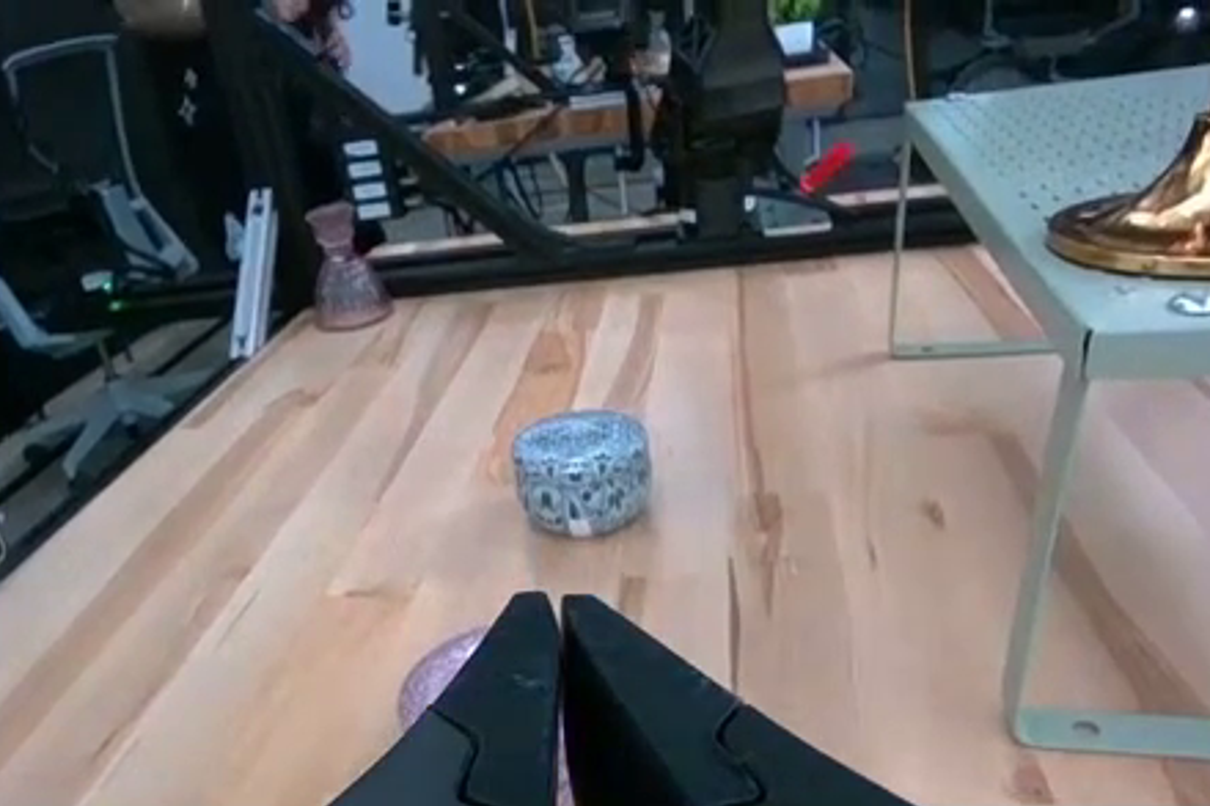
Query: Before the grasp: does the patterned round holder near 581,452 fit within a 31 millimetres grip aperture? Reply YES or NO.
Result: NO
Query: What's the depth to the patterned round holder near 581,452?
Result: 386 millimetres
